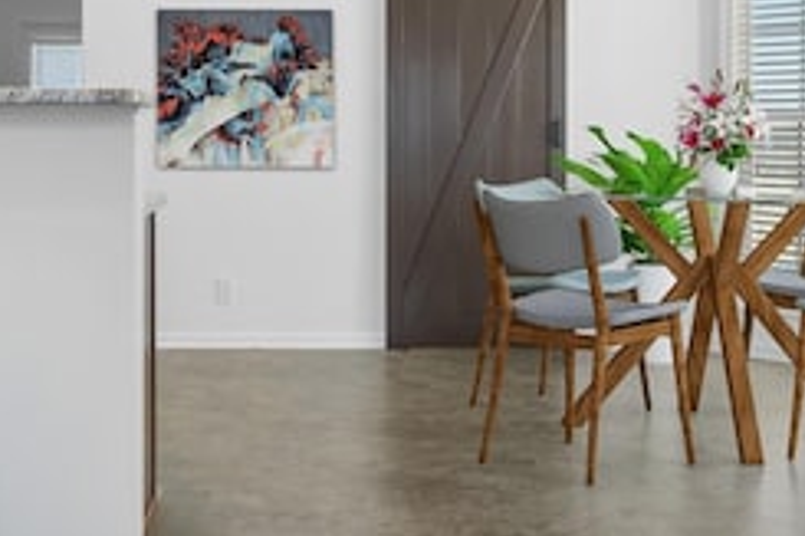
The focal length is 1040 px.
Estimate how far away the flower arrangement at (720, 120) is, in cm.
361.1
